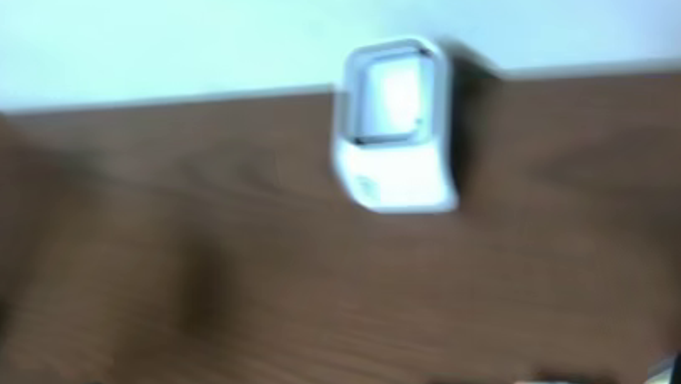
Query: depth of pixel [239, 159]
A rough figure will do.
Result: around 0.60 meters
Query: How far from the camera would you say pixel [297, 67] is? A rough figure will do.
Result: around 0.58 meters
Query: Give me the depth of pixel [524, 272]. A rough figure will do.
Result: around 0.39 meters
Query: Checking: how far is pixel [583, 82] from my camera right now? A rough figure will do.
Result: around 0.45 meters
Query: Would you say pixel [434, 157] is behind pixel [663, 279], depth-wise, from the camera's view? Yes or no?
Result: yes
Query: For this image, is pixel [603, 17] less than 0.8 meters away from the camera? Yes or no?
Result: yes
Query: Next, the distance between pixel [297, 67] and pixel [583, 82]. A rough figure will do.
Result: around 0.29 meters
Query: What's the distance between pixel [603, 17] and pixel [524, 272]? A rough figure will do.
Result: around 0.21 meters
